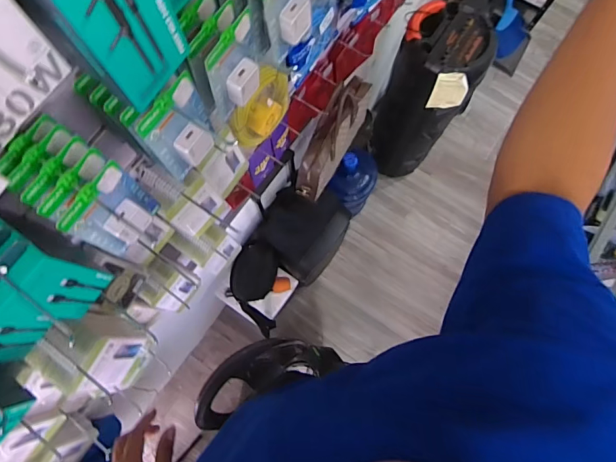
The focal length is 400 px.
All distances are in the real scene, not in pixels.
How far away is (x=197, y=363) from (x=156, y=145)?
1.482 meters

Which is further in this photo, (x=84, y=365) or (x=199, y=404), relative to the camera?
(x=199, y=404)

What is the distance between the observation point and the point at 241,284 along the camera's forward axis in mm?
1450

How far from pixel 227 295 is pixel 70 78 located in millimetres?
1183

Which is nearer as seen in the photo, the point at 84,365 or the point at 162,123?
the point at 162,123

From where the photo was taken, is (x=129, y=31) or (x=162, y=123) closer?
(x=129, y=31)

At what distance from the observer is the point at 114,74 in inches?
12.89

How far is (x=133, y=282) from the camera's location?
717 millimetres

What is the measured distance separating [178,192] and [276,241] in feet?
2.735

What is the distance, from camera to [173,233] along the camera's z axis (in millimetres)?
781

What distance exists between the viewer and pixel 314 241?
1415 millimetres

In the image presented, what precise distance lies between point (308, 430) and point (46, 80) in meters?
0.334

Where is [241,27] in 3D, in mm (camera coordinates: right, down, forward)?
(-76, -229, 454)

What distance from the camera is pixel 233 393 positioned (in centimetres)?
164.7

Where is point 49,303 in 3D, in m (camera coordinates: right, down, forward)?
(-0.286, 0.080, 0.440)

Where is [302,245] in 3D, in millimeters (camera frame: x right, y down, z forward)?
(-21, 50, 1419)

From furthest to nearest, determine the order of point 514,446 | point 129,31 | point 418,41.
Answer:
point 418,41 > point 129,31 > point 514,446

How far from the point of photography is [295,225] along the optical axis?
1421mm

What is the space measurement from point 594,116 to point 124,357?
697 mm

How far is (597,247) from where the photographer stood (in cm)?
119.3

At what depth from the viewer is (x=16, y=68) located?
28.4cm

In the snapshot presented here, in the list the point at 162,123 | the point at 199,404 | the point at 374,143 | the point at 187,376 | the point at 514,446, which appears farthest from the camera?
the point at 374,143

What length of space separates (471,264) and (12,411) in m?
0.536
